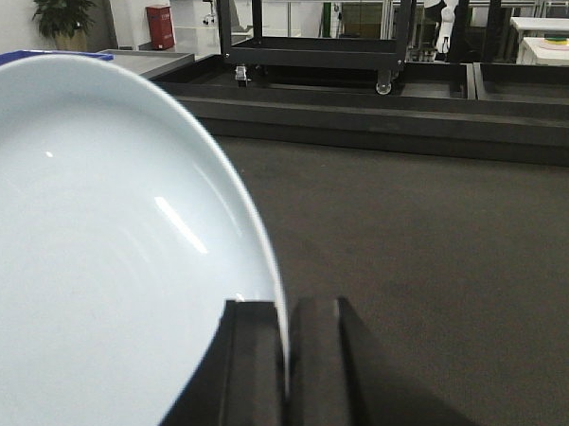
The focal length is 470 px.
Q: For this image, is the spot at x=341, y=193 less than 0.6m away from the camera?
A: No.
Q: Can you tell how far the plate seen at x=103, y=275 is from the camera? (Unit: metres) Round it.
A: 0.17m.
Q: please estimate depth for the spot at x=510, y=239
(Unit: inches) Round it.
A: 26in.
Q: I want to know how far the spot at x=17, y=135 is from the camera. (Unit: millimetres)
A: 173mm.
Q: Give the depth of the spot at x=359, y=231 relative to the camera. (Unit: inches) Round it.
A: 29in.
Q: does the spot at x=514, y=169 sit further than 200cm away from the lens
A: No.
